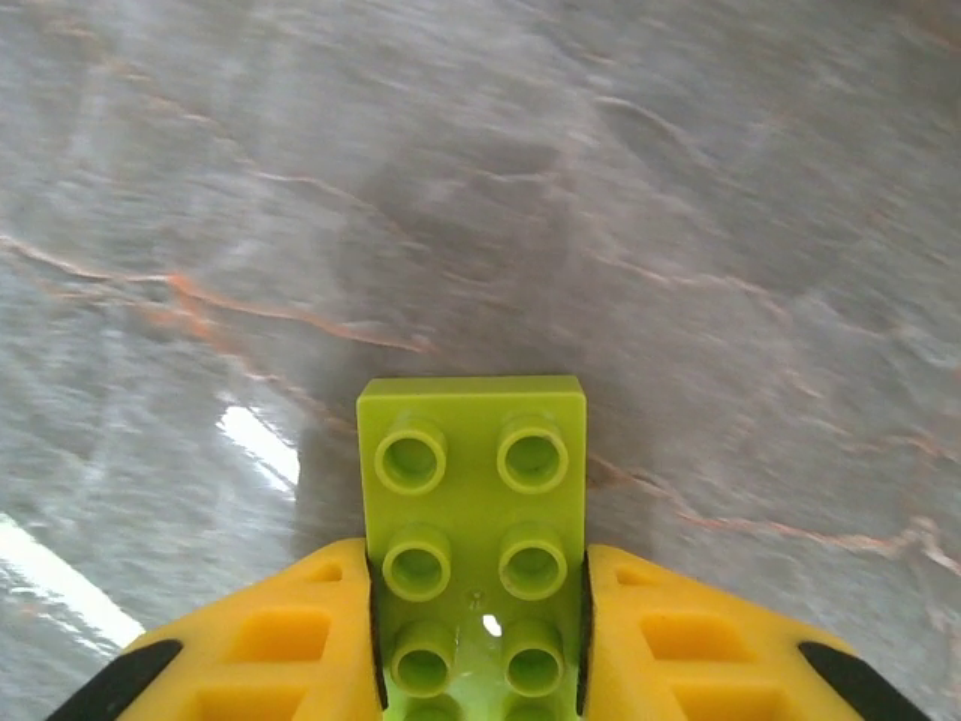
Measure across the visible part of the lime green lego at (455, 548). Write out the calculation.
Real size ~ 3.0 cm
Edge pixels: (368, 548), (584, 548)
Apparent size = 584 - 368 = 216 px
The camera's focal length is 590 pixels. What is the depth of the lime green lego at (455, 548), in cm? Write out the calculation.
Distance from the camera = focal length * real size / apparent size = 590 * 3.0 / 216 = 8.2 cm
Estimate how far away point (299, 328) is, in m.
0.087
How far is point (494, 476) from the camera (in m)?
0.081
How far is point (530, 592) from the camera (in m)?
0.080
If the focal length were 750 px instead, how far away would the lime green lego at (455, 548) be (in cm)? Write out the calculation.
Distance from the camera = focal length * real size / apparent size = 750 * 3.0 / 216 = 10.4 cm
